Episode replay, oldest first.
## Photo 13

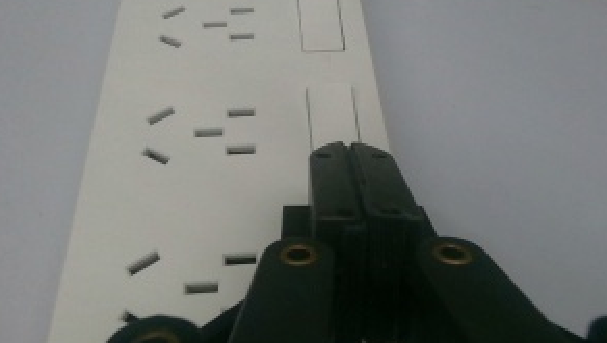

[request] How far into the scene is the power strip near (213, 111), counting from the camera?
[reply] Close to 5.1in.
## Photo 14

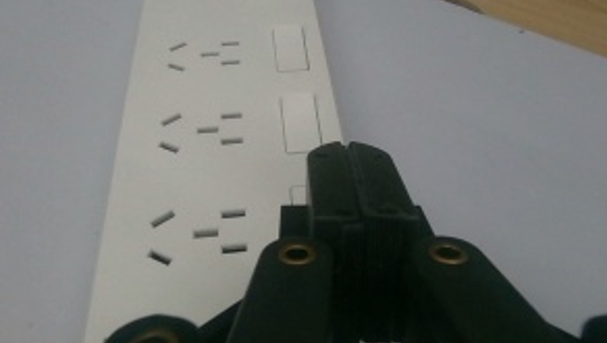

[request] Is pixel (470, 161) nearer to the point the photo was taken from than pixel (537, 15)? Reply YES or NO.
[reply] YES
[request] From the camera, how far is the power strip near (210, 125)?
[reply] 6.8in.
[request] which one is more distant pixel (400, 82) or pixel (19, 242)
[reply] Pixel (400, 82), by depth.
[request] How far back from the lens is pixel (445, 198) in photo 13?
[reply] About 5.8in.
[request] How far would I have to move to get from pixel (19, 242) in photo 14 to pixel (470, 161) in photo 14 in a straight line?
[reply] Roughly 7.2in.
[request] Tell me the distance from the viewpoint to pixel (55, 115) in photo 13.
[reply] Maybe 6.3in.
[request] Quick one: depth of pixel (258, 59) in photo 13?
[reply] Close to 5.5in.
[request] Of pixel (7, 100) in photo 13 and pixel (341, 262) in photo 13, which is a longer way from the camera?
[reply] Farther: pixel (7, 100) in photo 13
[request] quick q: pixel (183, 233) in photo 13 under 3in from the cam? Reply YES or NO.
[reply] NO
